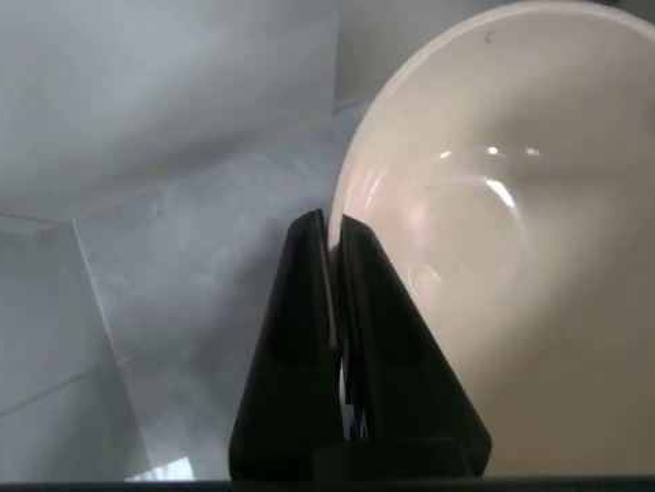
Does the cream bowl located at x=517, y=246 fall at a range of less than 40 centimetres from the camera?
yes
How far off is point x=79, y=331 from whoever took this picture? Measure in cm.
61.6 centimetres
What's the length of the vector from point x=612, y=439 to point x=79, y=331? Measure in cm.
65.2 centimetres
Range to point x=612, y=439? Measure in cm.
15.0 centimetres
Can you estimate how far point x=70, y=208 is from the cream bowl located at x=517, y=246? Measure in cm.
54.8 centimetres
